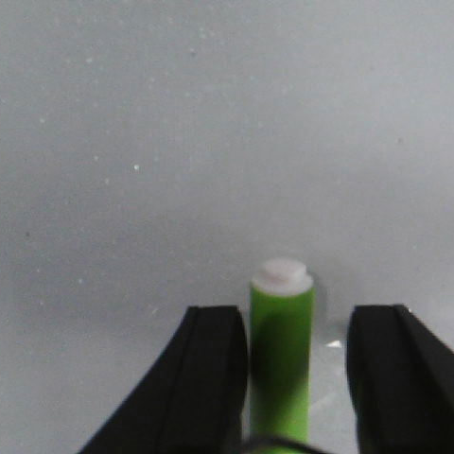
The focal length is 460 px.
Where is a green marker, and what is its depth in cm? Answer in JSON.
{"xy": [283, 284], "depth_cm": 11.2}
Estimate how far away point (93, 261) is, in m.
0.12
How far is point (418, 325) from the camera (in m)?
0.10
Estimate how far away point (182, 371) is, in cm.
8.7
